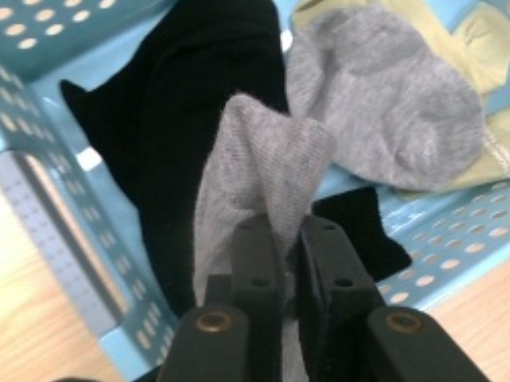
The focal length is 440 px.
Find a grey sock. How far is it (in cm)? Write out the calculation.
Pixel: (395, 104)
Edge pixels: (306, 27), (456, 176)
Apparent size = sqrt((456 - 306)^2 + (176 - 27)^2) = 211 px
Physical size: about 12.1 cm
Distance from the camera = focal length * physical size / apparent size = 440 * 12.1 / 211 = 25.2 cm
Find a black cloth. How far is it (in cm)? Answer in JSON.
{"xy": [208, 55], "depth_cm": 23.3}
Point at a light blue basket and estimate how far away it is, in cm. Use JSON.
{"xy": [13, 35], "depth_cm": 20.5}
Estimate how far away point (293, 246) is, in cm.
11.3
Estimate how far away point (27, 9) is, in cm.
19.4
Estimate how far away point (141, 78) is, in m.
0.229
